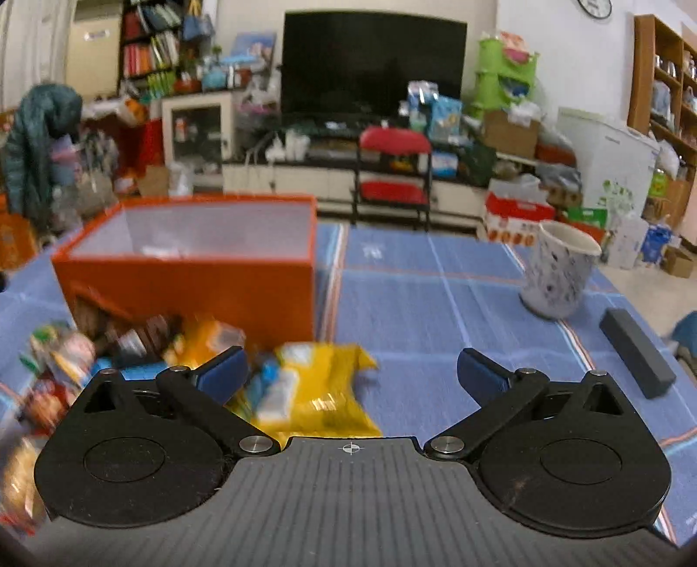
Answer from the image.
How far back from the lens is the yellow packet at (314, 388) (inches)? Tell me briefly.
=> Looking through the camera, the yellow packet at (314, 388) is about 8.7 inches away.
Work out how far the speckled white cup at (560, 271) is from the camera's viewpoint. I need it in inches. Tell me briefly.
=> Measured from the camera, the speckled white cup at (560, 271) is 13.5 inches away.
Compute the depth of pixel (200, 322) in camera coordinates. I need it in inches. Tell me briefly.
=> From the lens, pixel (200, 322) is about 10.4 inches away.
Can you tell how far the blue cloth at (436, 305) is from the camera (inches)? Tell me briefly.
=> In this image, the depth of the blue cloth at (436, 305) is roughly 15.7 inches.
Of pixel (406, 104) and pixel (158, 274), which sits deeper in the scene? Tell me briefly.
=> Of the two, pixel (406, 104) and pixel (158, 274), the farther is pixel (406, 104).
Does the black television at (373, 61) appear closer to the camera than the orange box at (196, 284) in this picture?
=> no
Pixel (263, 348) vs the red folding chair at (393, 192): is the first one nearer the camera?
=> yes
